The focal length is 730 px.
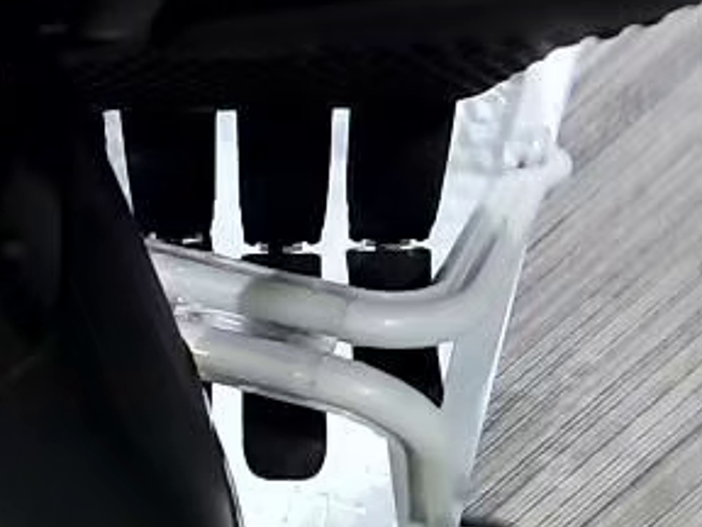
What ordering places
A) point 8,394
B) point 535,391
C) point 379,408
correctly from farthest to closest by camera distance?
point 535,391
point 379,408
point 8,394

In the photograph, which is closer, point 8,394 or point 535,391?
point 8,394

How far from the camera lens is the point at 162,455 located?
0.07 m

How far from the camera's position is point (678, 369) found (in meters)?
0.62

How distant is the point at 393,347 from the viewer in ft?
0.38

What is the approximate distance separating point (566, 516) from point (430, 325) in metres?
0.53

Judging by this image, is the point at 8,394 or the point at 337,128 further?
the point at 337,128

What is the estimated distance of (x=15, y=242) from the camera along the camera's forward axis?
51 mm

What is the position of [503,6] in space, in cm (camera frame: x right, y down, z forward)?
(1.2, -2.1, 6.6)

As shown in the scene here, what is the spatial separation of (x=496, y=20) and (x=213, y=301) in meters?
0.06

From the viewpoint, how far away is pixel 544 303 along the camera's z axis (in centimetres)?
64.8

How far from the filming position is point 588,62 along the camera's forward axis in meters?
0.72

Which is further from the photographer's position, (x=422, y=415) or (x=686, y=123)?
(x=686, y=123)

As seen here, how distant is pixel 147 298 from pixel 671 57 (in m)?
0.72

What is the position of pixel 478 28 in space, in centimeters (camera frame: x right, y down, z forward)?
(1.0, -2.0, 6.8)

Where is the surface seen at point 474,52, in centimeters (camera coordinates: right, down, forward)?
(1.1, -1.9, 7.3)

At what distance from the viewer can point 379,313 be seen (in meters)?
0.11

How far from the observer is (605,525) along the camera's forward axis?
58.1 cm

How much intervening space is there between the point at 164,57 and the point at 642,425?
1.995 feet

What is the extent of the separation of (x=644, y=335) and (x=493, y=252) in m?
0.54

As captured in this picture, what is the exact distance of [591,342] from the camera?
0.63m

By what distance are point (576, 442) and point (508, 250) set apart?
50.4 cm

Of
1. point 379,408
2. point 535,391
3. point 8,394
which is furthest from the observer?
point 535,391
